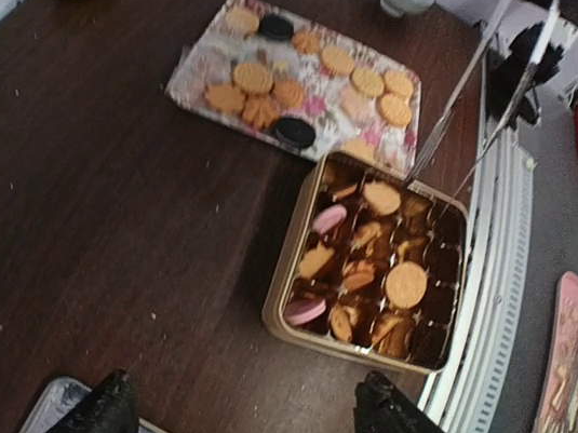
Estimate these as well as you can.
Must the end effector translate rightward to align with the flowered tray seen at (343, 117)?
Yes.
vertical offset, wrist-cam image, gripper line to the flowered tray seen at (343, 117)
Up: 0.9 centimetres.
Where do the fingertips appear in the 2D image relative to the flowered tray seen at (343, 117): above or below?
Below.
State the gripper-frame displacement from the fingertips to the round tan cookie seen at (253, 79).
Right: 0.7 centimetres, up: 5.2 centimetres, forward: 36.2 centimetres.
